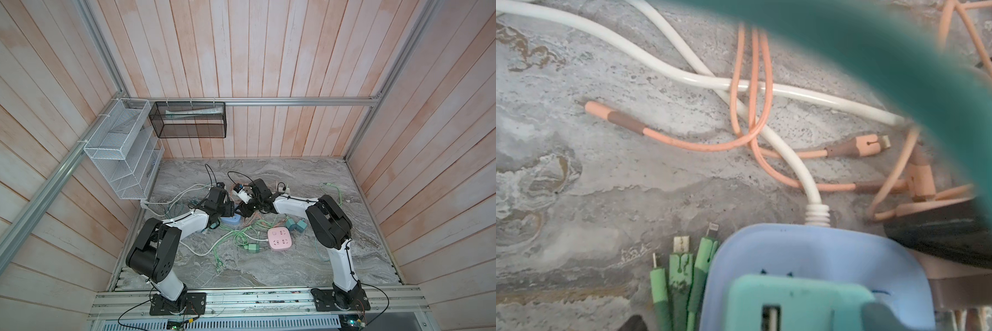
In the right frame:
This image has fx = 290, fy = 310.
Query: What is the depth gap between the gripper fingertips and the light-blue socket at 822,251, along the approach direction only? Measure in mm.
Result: Looks like 33 millimetres.
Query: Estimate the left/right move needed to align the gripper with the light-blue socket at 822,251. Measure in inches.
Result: Roughly 1.1 inches to the right for the light-blue socket at 822,251.
